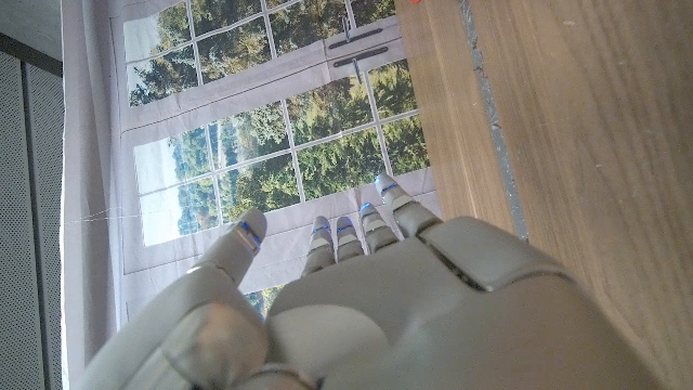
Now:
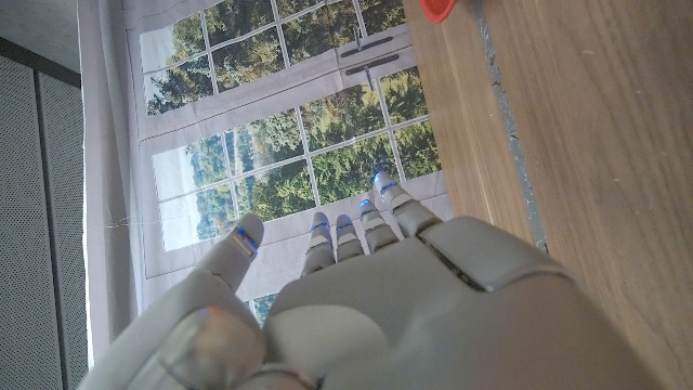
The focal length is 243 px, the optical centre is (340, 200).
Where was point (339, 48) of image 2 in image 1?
[327, 39]
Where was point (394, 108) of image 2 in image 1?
[383, 102]
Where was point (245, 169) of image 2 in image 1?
[228, 163]
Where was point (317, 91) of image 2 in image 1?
[304, 83]
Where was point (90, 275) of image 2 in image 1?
[66, 269]
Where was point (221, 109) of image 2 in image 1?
[205, 101]
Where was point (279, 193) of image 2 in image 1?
[263, 188]
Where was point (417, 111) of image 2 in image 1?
[406, 105]
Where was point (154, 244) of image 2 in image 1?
[133, 239]
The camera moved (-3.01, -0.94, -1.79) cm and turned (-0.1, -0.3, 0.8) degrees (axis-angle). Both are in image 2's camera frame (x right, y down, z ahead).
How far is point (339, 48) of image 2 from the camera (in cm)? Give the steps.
Same point in image 1: (327, 39)
Lens distortion: small, but non-square pixels can throw off triangulation
Estimated depth: about 59.6 cm
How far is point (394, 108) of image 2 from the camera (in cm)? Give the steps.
Same point in image 1: (383, 102)
Lens distortion: small, but non-square pixels can throw off triangulation
Estimated depth: about 56.4 cm
